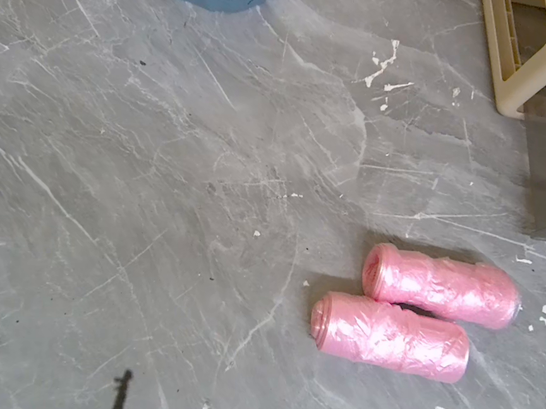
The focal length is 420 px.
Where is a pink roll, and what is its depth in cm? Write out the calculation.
Location: (369, 332)
Edges: (310, 317), (467, 356)
Apparent size = sqrt((467 - 310)**2 + (356 - 317)**2) = 162 px
Actual size ~ 10.3 cm
Depth = focal length * actual size / apparent size = 420 * 10.3 / 162 = 26.7 cm
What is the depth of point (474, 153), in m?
0.37
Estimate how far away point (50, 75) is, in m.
0.33
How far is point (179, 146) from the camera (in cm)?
33.0
